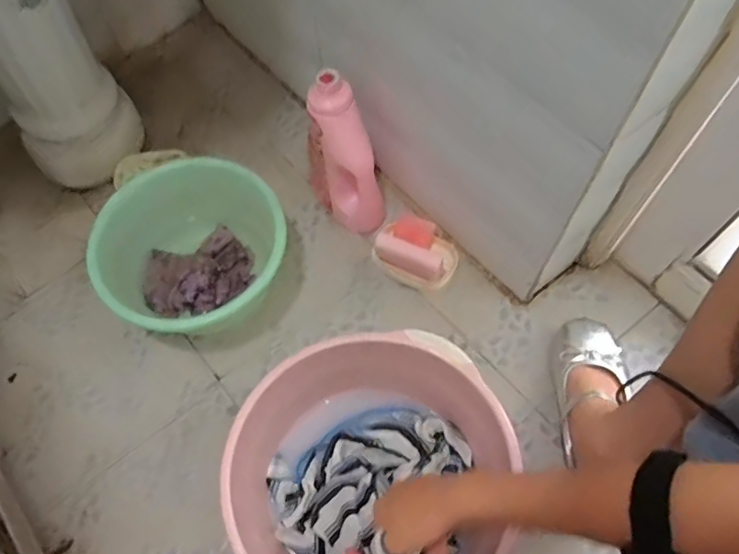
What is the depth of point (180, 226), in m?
0.706
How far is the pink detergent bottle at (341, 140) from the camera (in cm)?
76.1
